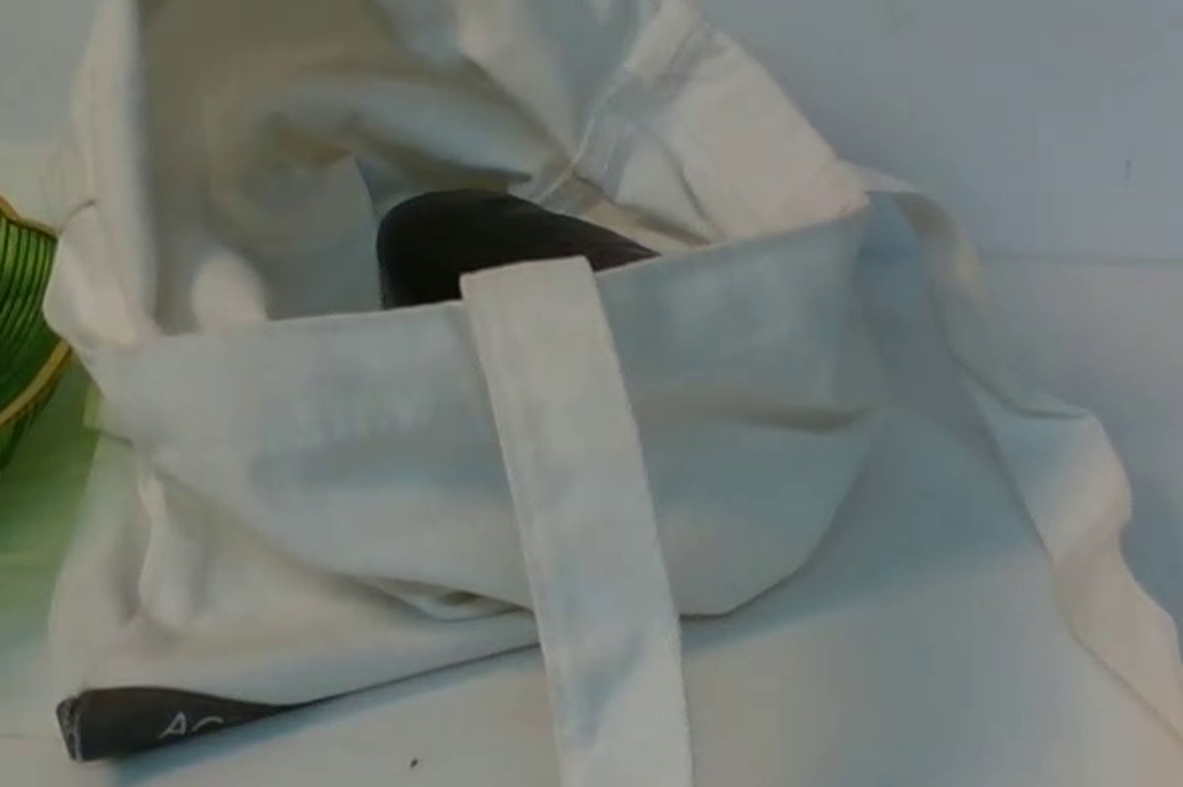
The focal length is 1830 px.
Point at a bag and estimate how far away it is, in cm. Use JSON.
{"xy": [513, 408], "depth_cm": 32.7}
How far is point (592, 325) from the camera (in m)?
0.332
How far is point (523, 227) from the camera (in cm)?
47.2
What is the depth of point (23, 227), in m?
0.488
